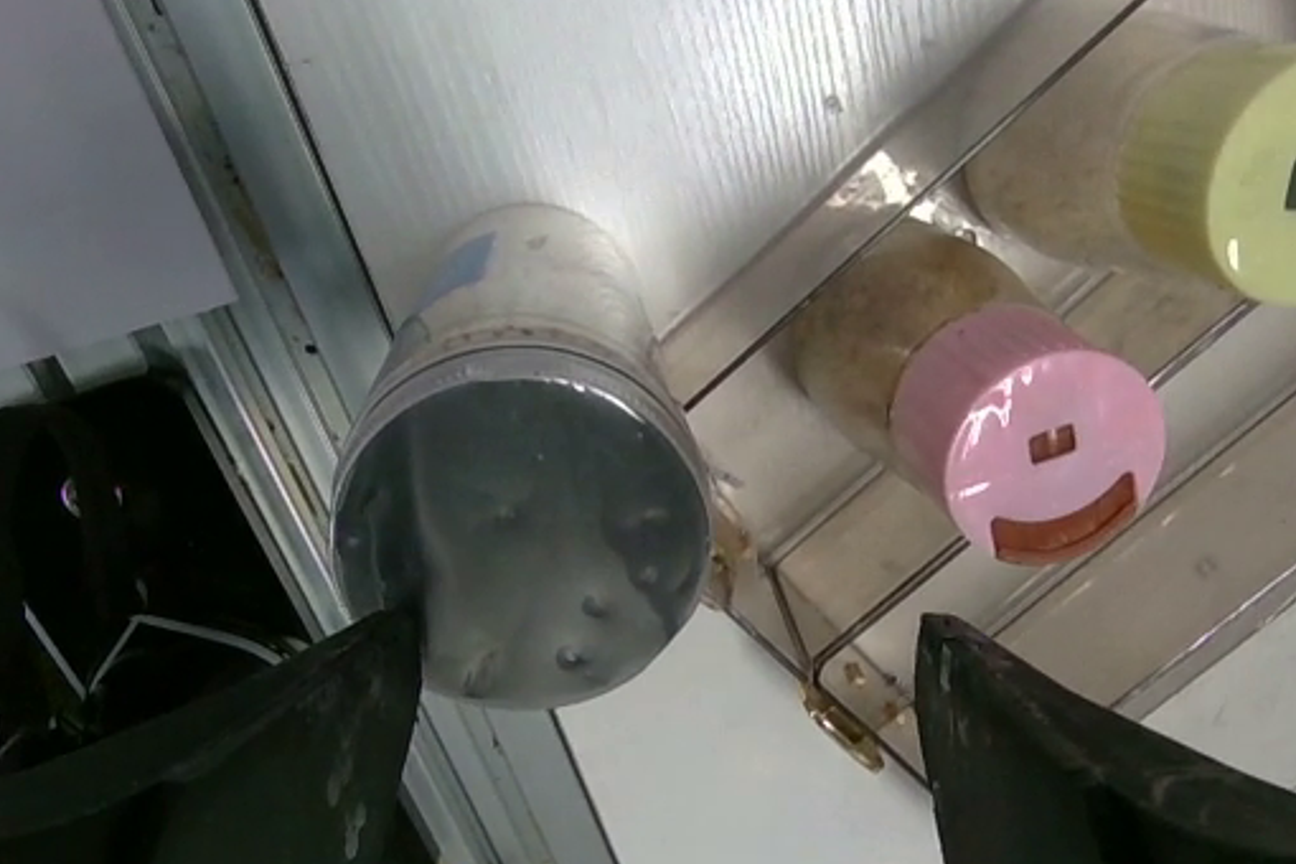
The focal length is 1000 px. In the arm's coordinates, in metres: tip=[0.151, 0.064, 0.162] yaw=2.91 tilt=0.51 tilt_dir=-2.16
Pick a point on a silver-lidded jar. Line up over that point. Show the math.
Silver-lidded jar: at (522, 504)
Spot straight below the gripper: (654, 608)
Offset right in the image ~ -0.019 m
Offset up in the image ~ 0.019 m
Image right, in the arm's axes = (cos(yaw), sin(yaw)) = (cos(2.91), sin(2.91)) = (-0.973, 0.230)
Image up, in the arm's axes = (-sin(yaw), cos(yaw)) = (-0.230, -0.973)
Move = offset right * image right + offset up * image up = -0.019 * (-0.973, 0.230) + 0.019 * (-0.230, -0.973) = (0.014, -0.023) m
Goal = tip + move = (0.151, 0.064) + (0.014, -0.023) = (0.165, 0.041) m
Length of the move = sqrt(0.014**2 + (-0.023)**2) = 0.027 m
Lined up already (within 0.02 m)? 0.027 >= 0.02, so no
